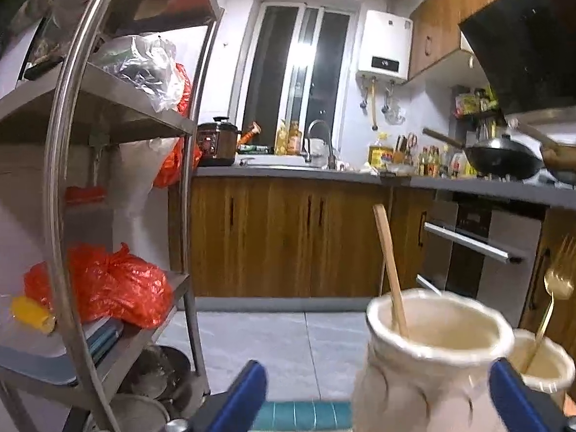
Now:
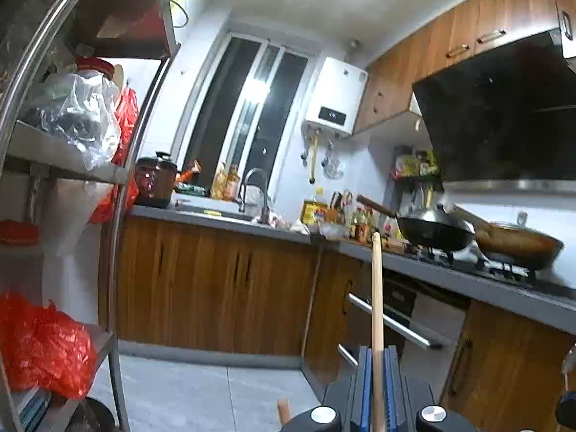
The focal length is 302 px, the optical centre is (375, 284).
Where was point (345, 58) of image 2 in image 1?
[387, 9]
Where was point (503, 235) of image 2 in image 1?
[569, 153]
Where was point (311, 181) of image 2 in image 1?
[374, 128]
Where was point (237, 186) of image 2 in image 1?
[300, 140]
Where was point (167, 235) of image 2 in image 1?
[235, 190]
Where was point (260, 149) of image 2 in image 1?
[316, 109]
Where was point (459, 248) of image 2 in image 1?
[528, 176]
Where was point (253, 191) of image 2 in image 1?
[317, 143]
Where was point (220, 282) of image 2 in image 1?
[293, 229]
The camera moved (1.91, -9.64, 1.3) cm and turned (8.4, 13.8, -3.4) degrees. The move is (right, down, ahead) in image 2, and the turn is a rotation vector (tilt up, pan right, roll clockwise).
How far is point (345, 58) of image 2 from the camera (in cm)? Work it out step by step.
Match in image 1: (387, 9)
Lens distortion: too large to triangulate
Depth: about 185.0 cm
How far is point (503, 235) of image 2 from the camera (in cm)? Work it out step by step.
Match in image 1: (569, 153)
Lens distortion: too large to triangulate
Depth: about 83.5 cm
